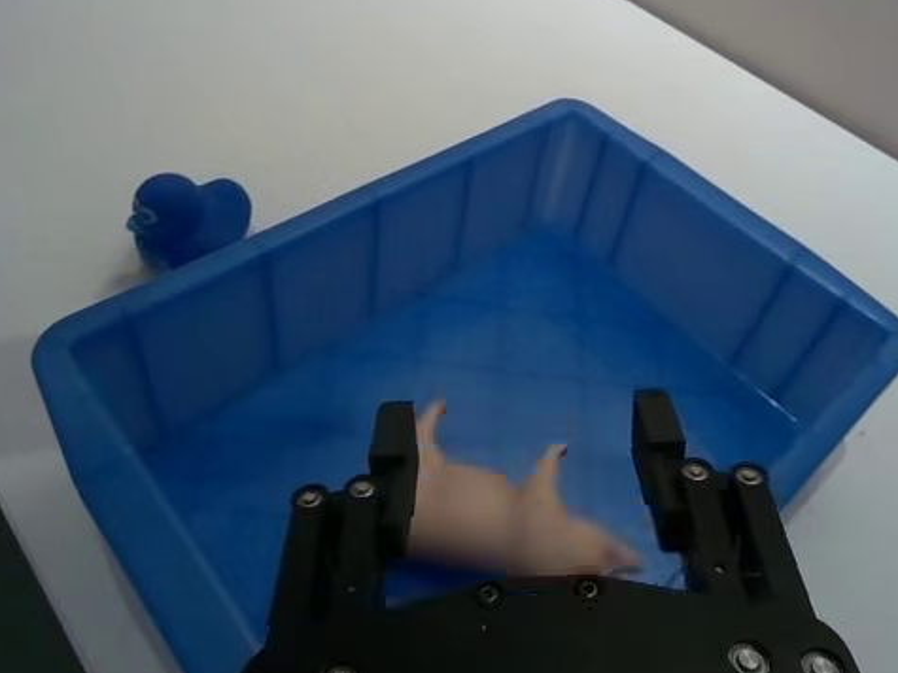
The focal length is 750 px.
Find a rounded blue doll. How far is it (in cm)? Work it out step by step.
Pixel: (186, 214)
Edges: (132, 236), (241, 187)
Size in pixels = √((241 − 132)² + (236 − 187)²) = 120 px
True size ≈ 4.9 cm
Distance from the camera = focal length × true size ÷ size in pixels = 750 × 4.9 ÷ 120 = 30.6 cm
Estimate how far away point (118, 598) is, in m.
0.238
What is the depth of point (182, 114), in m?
0.412
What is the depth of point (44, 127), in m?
0.386
